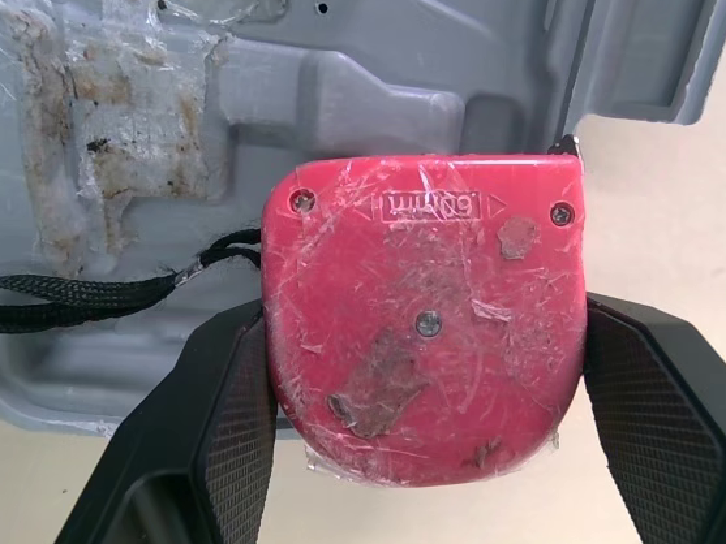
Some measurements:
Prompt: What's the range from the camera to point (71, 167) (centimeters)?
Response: 10.5 centimeters.

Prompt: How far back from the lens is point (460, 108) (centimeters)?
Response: Depth: 10.9 centimeters.

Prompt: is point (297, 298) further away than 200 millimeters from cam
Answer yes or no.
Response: no

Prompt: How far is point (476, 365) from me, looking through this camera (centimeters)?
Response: Point (476, 365) sits about 8.6 centimeters away.

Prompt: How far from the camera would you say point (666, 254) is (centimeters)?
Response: Somewhere near 14.7 centimeters.

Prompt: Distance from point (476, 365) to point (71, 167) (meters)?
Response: About 0.089 meters.

